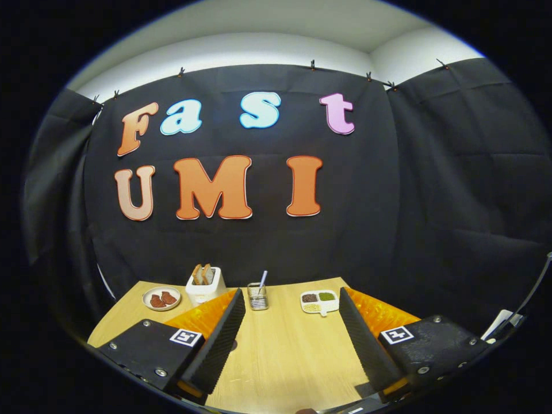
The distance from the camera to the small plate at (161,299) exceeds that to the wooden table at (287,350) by 216 mm.
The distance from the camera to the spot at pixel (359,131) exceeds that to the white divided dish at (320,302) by 151 mm.
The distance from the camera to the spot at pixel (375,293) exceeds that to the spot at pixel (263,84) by 164 mm.
